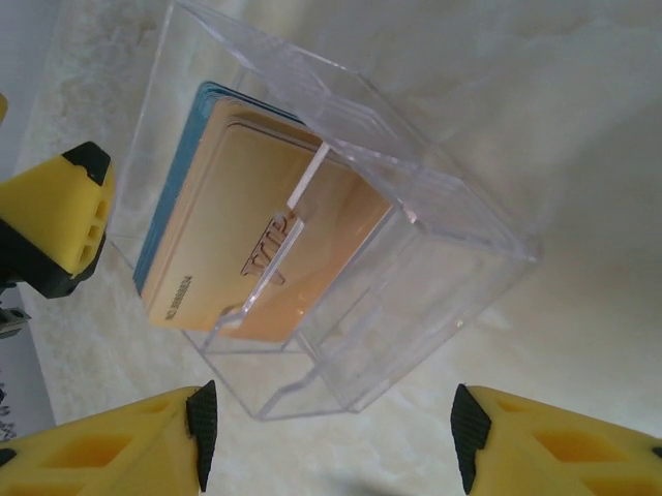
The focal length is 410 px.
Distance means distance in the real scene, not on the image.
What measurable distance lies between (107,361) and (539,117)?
0.404 meters

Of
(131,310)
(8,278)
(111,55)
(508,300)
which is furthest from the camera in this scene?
(131,310)

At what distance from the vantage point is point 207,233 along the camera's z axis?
4.76 inches

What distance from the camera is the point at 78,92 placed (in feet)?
1.101

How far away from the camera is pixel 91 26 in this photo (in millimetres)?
300

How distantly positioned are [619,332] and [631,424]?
0.085 feet

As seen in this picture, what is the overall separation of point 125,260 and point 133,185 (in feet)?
0.211

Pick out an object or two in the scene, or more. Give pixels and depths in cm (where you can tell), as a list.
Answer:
- clear box (456, 216)
- credit cards (239, 197): 11.5 cm

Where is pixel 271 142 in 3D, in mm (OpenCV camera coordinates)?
(-16, -29, 107)

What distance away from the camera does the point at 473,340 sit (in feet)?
0.452

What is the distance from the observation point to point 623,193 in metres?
0.105

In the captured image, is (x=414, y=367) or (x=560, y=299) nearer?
(x=560, y=299)

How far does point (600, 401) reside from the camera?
0.376 ft

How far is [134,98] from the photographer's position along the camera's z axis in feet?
0.890

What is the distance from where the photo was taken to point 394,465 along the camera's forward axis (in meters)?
0.168

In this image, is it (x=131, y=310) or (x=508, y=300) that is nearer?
(x=508, y=300)

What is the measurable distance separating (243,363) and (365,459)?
88mm

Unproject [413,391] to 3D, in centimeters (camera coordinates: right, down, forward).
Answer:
(3.2, 5.4, 15.7)
